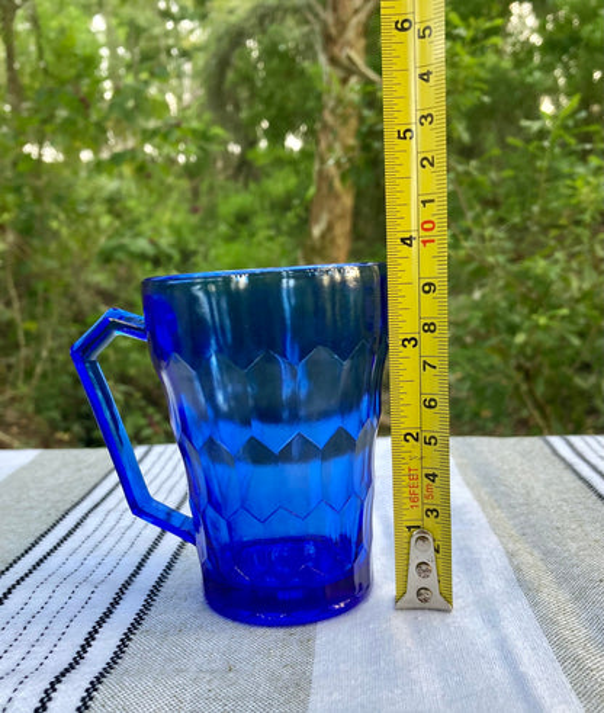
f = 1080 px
Need the mug rim at pixel column 254, row 273's length. (in inches)

2.5 inches.

Ignore everything else; how wide is the cobalt blue glass mug at pixel column 263, row 429, in inches?

2.8 inches.

Tell me the distance between the camera and the glass mug handle at pixel column 115, row 421. (in inches)

12.0 inches.

From end to end, how long is the mug base at pixel column 289, row 594, in inches?

1.7 inches.

